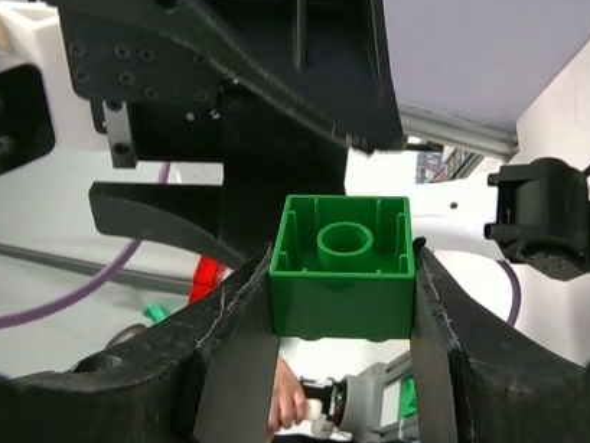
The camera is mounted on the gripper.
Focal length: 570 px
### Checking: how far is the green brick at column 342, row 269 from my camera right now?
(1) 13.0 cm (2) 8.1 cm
(1)

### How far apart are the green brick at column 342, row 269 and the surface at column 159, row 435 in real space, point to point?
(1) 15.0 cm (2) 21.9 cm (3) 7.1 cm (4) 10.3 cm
(3)

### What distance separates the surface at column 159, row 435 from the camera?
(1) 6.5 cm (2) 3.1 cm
(1)

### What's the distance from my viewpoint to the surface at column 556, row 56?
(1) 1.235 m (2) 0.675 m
(2)

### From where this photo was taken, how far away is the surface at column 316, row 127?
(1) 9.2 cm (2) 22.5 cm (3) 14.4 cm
(3)

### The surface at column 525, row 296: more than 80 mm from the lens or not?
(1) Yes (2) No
(1)

